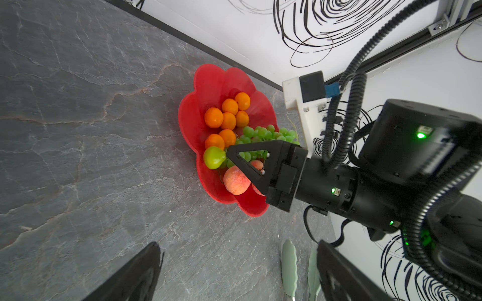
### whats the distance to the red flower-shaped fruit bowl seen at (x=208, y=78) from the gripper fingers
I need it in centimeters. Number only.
25.2

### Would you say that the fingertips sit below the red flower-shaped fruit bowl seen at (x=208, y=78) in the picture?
yes

